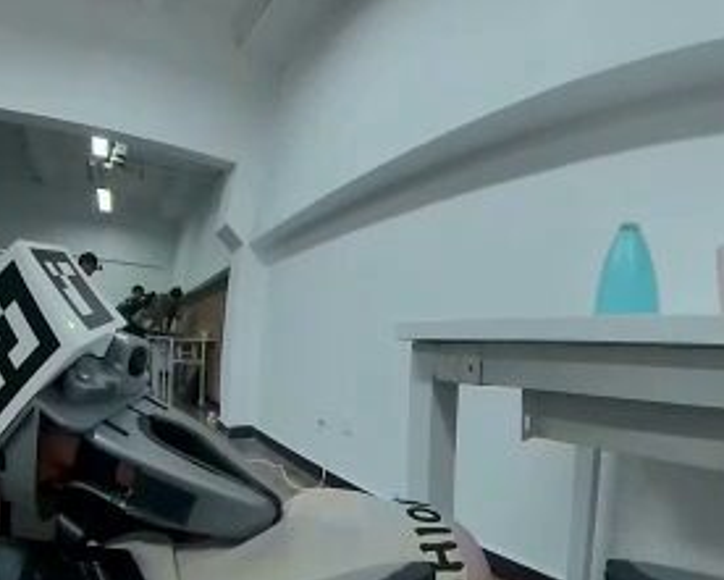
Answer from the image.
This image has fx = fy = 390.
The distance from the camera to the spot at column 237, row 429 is 127.7 in.
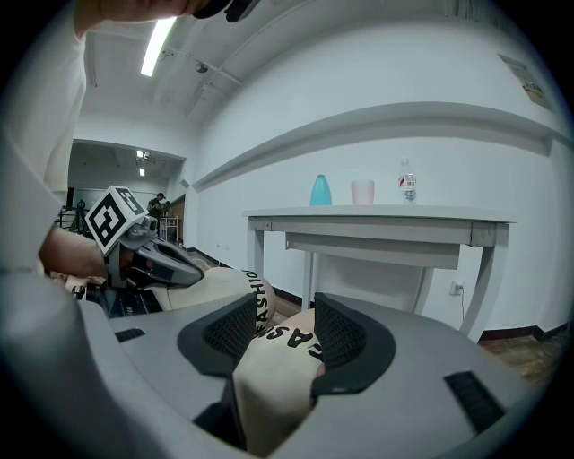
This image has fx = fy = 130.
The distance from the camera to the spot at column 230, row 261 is 71.2 in.
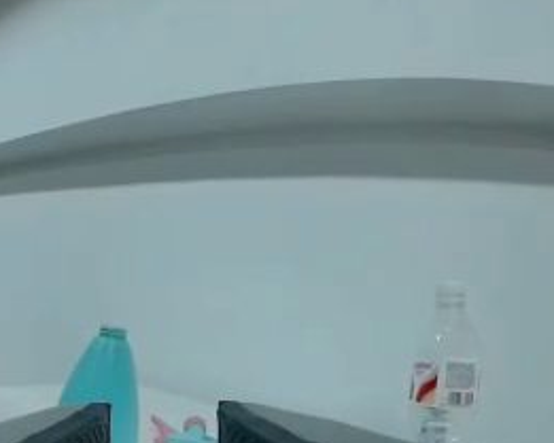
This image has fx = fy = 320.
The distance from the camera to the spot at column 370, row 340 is 26.3 in.
